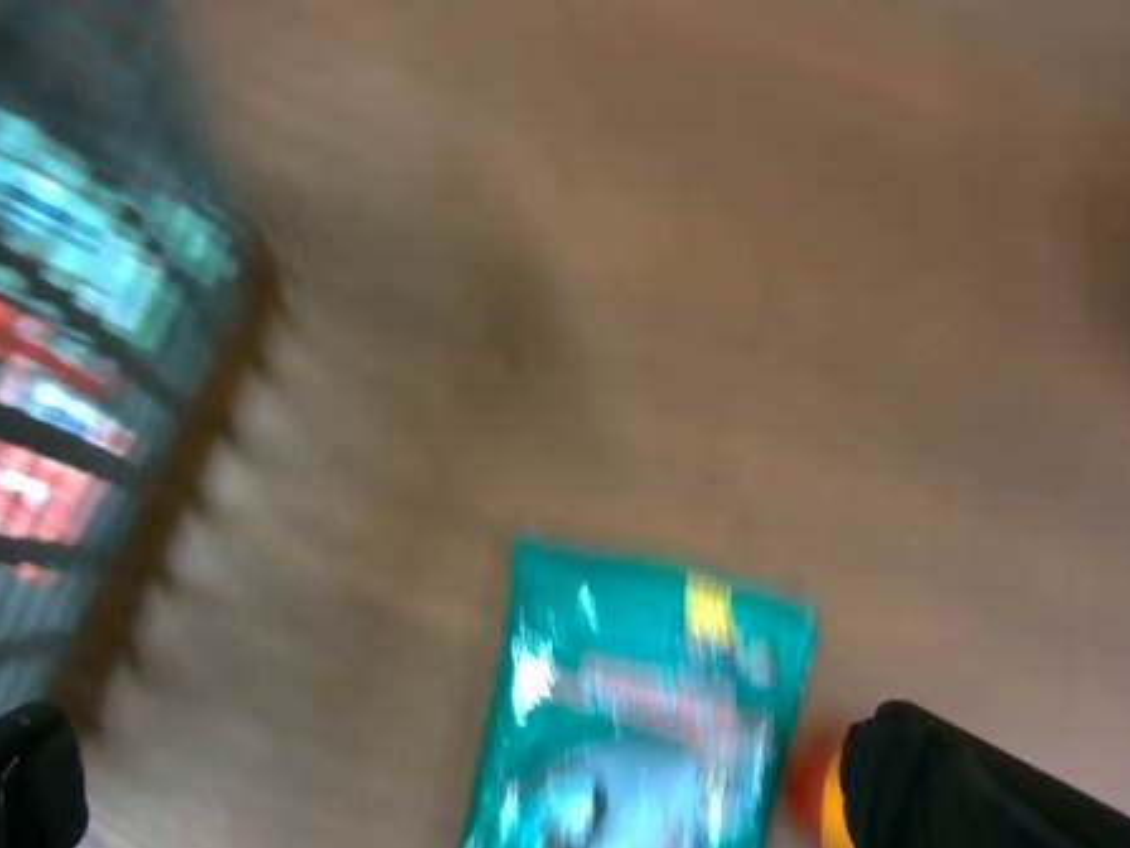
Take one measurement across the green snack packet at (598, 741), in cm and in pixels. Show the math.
Real span ≈ 12.6 cm
Endpoints: (489, 721), (776, 776)
Span in the image = √((776 - 489)² + (776 - 721)²) = 292 px
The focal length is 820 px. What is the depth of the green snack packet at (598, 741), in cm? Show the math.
Depth = focal length · real span / span in the image = 820 · 12.6 / 292 = 35.4 cm
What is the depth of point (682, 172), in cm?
42.2
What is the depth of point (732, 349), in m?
0.405
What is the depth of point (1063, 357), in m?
0.405
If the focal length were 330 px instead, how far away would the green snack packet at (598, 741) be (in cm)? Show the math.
Depth = focal length · real span / span in the image = 330 · 12.6 / 292 = 14.2 cm
